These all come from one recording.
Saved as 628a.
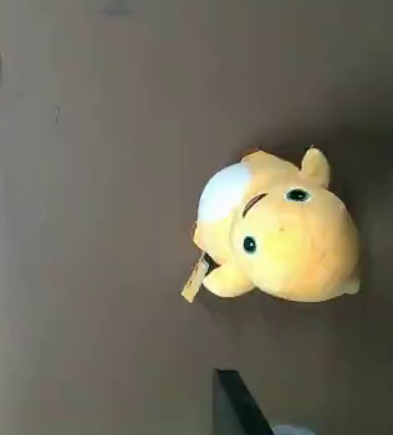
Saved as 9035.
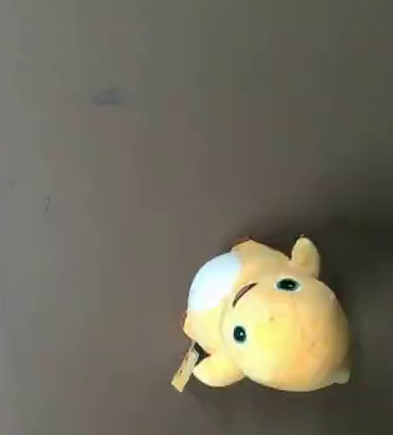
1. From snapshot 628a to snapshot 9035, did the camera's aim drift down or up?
up
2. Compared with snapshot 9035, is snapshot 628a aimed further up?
no
